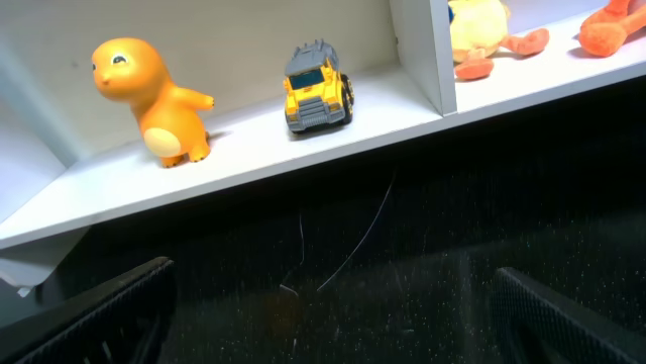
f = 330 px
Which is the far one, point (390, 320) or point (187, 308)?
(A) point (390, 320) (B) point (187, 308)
B
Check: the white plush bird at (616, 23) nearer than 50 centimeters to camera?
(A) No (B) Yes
B
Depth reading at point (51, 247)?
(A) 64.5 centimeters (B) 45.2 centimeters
B
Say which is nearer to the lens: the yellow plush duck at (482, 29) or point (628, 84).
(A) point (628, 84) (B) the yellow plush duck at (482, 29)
B
